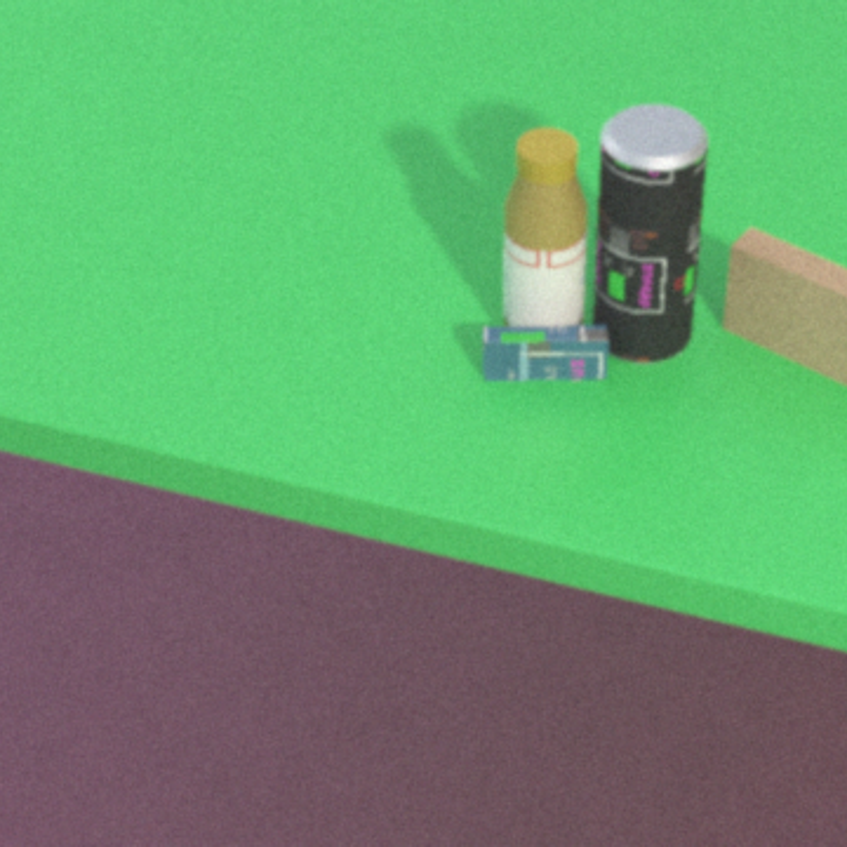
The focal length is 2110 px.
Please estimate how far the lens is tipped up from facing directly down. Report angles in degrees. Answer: roughly 47°
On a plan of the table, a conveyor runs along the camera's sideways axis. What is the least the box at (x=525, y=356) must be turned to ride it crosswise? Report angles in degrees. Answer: roughly 89°
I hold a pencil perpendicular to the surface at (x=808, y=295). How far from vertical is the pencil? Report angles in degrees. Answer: roughly 89°
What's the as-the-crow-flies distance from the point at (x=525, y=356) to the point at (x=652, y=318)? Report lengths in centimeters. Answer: roughly 7 centimetres
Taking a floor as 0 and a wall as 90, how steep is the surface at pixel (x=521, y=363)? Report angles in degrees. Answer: roughly 90°
